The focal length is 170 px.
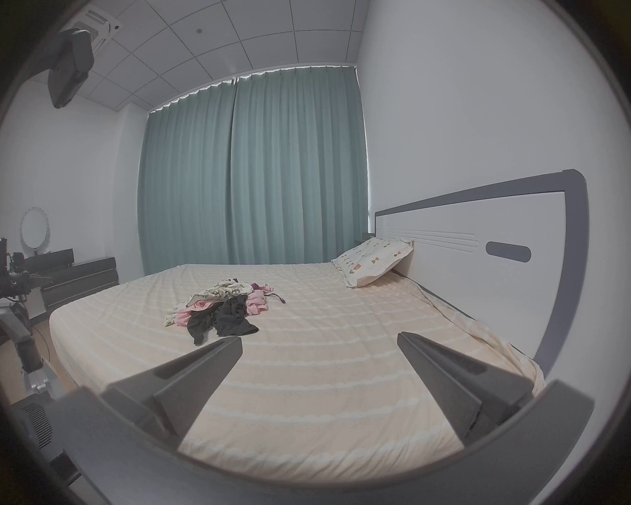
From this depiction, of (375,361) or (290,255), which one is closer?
(375,361)

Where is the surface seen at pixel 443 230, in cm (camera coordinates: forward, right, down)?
(59.6, 52.8, -9.0)

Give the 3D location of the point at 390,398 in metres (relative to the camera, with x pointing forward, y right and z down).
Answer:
(0.253, 0.148, 0.284)

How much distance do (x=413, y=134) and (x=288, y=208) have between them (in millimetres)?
1384

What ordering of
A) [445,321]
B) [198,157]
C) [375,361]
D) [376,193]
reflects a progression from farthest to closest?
[198,157] → [376,193] → [445,321] → [375,361]

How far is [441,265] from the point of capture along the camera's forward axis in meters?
0.61

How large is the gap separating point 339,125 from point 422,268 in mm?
1814

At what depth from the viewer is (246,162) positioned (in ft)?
5.75

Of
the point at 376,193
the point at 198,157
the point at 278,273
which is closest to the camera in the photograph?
the point at 278,273

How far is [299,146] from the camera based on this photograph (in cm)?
173.0

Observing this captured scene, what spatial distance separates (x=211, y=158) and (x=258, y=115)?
2.551 ft

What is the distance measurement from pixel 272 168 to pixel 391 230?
143.5 centimetres

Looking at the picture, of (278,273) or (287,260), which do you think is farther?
(287,260)

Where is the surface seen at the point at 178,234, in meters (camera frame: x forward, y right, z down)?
(1.889, -1.813, -0.235)

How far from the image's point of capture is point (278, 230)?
187.3cm

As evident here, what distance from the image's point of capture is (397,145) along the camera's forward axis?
96.7 centimetres

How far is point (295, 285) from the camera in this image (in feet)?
3.14

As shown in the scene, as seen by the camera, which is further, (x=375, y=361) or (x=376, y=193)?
(x=376, y=193)

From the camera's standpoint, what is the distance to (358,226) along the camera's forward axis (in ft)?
6.18

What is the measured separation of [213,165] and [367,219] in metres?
1.95

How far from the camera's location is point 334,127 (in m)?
1.68

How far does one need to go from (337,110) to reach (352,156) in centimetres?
62.3

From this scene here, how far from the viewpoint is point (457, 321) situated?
0.45 m
